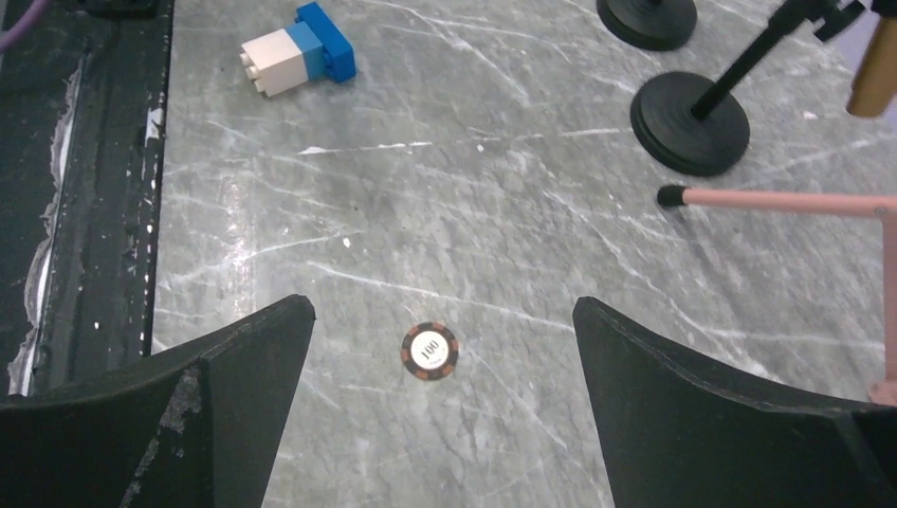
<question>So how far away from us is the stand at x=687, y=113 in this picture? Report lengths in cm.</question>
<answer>42.5 cm.</answer>
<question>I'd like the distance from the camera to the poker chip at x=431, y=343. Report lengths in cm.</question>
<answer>32.6 cm.</answer>
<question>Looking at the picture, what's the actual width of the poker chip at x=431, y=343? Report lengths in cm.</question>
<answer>4.0 cm.</answer>
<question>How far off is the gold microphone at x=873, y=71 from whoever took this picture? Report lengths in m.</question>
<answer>0.325 m.</answer>
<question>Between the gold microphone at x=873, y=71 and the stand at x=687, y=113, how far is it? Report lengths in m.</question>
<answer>0.130 m.</answer>
